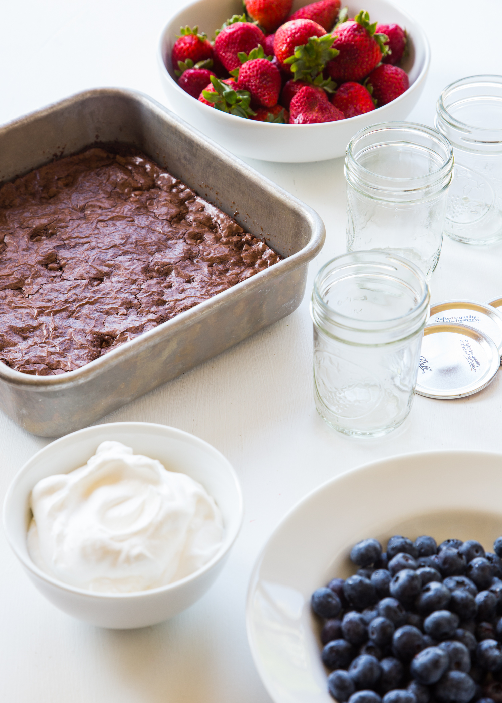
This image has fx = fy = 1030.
> teleop here, will the whipped cream fit between the pads at 8 inches open?
Yes.
> Give the true size of the red strawberry at [356, 50] along its longest axis.
2.2 inches.
> I need the width of the metal canning lid at [455, 361].
2.2 inches.
